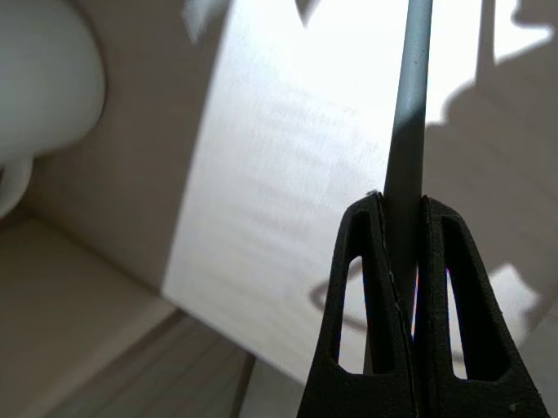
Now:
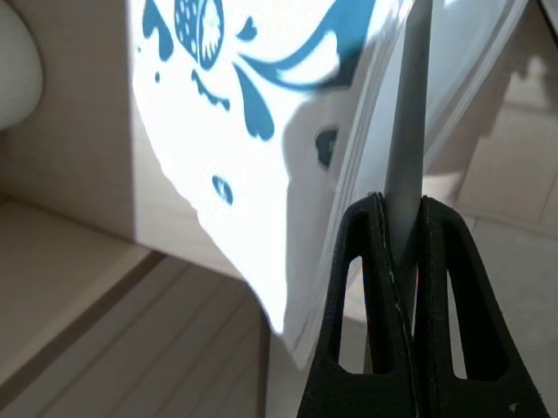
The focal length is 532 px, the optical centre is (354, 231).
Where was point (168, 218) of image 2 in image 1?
[201, 279]
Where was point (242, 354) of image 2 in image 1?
[225, 373]
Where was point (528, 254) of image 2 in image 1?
[538, 335]
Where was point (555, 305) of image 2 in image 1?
[555, 391]
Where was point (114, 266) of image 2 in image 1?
[134, 322]
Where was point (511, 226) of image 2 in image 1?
hidden
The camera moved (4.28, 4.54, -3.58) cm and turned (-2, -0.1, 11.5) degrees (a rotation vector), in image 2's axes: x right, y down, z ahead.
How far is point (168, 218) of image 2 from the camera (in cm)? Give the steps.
Match in image 1: (201, 279)
Lens distortion: small
With the camera's turn undone = (201, 279) rotated by (2, 0.1, -11.5) degrees = (213, 290)
Shift in y = 290 - 218 = 72 px
Pixels from centre = 290 - 231 = 59 px
Depth = (focal length × move down - pixels from centre × move ahead) / shift = (532 × 4.54 - 59 × (-3.58)) / 72 = (2415.28 - (-211.22)) / 72 = 2626.5 / 72 = 36.5 cm
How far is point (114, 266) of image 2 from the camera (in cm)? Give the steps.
Match in image 1: (134, 322)
Lens distortion: small
With the camera's turn undone = (134, 322) rotated by (2, 0.1, -11.5) degrees = (157, 345)
Shift in y = 345 - 266 = 79 px
Pixels from centre = 345 - 231 = 114 px
Depth = (focal length × move down - pixels from centre × move ahead) / shift = (532 × 4.54 - 114 × (-3.58)) / 79 = (2415.28 - (-408.12)) / 79 = 2823.4 / 79 = 35.7 cm
